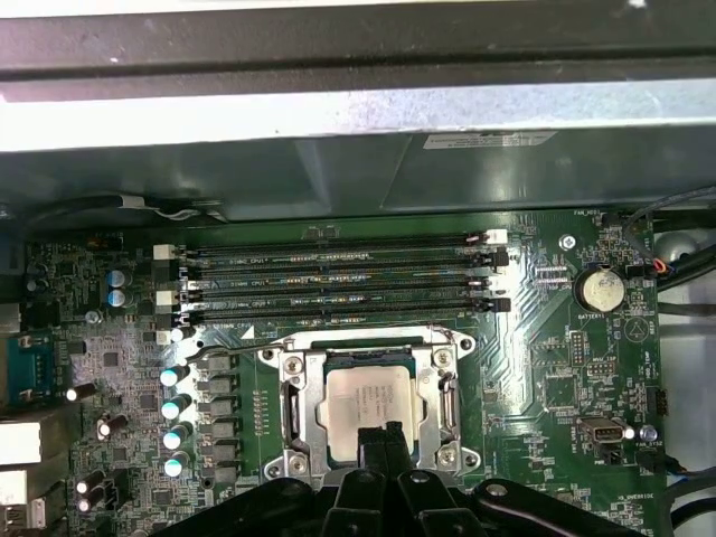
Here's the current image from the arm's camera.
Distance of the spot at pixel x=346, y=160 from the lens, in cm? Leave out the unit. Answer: 12.0
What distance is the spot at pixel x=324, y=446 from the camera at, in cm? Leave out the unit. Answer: 20.4
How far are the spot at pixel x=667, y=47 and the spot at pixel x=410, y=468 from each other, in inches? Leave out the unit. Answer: 4.3
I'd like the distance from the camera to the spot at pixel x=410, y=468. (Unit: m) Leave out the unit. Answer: 0.122
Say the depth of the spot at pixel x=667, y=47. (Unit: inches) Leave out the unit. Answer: 2.5
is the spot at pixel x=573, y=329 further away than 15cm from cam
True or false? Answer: True
